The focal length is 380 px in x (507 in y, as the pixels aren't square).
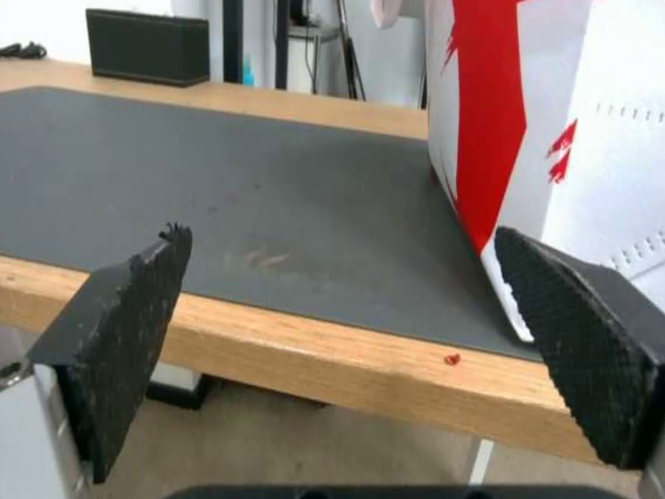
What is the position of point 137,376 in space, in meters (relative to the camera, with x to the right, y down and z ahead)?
(-0.047, 0.023, 0.090)

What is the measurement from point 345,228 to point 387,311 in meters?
0.091

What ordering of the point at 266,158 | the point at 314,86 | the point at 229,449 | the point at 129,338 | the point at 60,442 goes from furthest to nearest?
the point at 314,86, the point at 229,449, the point at 266,158, the point at 129,338, the point at 60,442

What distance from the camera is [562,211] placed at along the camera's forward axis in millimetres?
206

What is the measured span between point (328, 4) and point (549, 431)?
2865 mm

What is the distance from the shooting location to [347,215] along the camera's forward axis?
1.111 feet

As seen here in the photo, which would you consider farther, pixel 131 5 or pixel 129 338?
pixel 131 5

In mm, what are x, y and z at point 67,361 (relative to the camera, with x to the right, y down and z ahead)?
(-49, 16, 69)

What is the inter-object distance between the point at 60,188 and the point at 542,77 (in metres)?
0.372

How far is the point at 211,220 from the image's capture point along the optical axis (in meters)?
0.305

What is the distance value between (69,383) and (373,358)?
16.6 centimetres

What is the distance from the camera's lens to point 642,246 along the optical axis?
0.204m

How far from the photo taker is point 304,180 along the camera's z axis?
0.394m

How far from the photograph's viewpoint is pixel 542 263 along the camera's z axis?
107 millimetres

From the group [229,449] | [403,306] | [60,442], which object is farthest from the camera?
[229,449]

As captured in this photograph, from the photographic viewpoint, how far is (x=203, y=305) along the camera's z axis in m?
0.229

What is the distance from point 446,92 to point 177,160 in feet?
0.924

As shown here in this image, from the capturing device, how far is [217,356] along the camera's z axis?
8.72 inches

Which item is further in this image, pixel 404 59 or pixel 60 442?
pixel 404 59

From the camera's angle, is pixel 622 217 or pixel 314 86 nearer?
pixel 622 217

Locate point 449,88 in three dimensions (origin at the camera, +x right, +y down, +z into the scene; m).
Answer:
(0.084, -0.088, 0.274)

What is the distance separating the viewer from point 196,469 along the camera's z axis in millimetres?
1047

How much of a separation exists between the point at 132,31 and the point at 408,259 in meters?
0.685
